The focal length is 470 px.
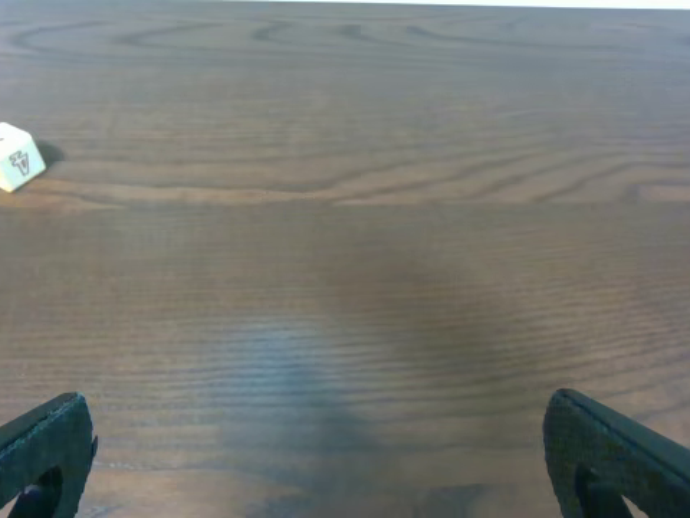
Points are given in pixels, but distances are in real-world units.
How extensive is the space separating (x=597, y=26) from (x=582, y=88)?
0.158 metres

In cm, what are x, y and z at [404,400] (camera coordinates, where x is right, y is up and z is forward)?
(2.9, -7.0, 23.3)

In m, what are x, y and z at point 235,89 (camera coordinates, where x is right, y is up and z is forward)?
(-0.097, 0.148, 0.401)

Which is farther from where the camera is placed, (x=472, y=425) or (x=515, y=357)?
(x=515, y=357)

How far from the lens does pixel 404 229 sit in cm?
31.0

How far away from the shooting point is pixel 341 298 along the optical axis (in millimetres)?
269

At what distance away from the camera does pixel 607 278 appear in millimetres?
300

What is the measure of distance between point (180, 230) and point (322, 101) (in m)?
0.183

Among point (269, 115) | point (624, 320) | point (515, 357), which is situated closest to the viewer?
point (515, 357)

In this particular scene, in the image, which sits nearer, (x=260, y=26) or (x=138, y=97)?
(x=138, y=97)

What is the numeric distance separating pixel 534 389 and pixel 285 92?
30.4 centimetres

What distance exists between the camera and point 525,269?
0.977 feet

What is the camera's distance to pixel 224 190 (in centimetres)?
31.7

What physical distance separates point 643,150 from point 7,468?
1.498 feet

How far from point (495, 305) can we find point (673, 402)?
0.318ft

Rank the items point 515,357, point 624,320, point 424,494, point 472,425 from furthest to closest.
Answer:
point 624,320
point 515,357
point 472,425
point 424,494

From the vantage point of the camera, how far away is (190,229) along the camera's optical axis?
29.2 cm

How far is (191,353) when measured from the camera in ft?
0.778

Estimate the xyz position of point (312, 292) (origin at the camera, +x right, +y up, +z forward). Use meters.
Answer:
(-0.019, -0.019, 0.270)

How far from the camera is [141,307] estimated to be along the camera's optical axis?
0.251 m

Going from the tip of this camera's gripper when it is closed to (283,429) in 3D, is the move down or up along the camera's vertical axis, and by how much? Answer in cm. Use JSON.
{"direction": "down", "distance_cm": 4.5}

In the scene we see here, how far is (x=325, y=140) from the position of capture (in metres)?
0.364

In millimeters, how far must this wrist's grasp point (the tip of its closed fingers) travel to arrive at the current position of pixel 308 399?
138

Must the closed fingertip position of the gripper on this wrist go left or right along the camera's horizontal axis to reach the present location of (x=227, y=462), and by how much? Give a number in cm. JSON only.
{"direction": "left", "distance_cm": 4.5}

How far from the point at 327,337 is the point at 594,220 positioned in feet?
0.689

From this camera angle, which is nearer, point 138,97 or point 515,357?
point 515,357

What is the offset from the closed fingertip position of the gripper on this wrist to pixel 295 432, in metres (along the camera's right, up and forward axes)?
(-0.016, -0.046, 0.122)
